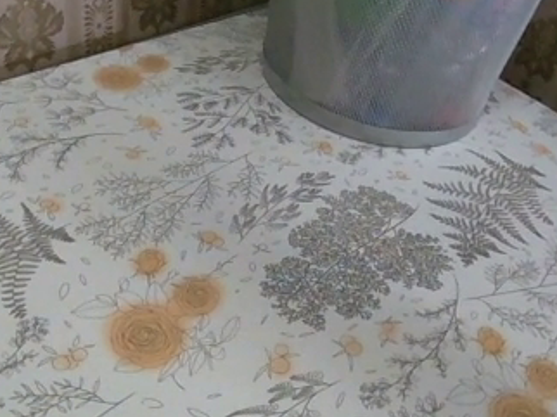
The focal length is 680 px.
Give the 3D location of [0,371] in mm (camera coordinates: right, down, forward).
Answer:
(-144, 84, 352)

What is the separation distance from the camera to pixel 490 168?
1.871 feet

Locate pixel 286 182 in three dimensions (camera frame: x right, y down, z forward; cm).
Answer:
(0.6, -2.0, 50.8)

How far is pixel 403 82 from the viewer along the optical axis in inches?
20.59

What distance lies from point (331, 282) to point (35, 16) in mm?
336

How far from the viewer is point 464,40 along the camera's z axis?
50.6 cm

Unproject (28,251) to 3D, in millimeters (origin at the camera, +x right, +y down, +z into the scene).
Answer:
(-154, 26, 415)

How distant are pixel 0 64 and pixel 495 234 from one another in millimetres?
422

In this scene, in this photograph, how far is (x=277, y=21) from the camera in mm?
563

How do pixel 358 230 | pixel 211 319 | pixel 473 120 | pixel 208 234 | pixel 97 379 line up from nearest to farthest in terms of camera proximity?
pixel 97 379 < pixel 211 319 < pixel 208 234 < pixel 358 230 < pixel 473 120

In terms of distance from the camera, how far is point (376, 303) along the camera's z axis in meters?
0.43

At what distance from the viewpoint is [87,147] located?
497 millimetres

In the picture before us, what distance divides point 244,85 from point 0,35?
0.21m

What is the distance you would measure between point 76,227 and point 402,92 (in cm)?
26.7

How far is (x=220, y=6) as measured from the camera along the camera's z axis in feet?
2.37

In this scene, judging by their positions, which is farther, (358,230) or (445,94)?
(445,94)

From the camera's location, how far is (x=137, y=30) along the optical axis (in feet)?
2.13

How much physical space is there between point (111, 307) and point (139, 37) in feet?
1.15

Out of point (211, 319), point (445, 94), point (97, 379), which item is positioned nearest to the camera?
point (97, 379)

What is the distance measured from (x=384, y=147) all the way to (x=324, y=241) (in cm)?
13.4

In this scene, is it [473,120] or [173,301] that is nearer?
[173,301]

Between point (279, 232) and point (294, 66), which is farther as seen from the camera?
point (294, 66)

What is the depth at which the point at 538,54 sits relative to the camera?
2.390ft
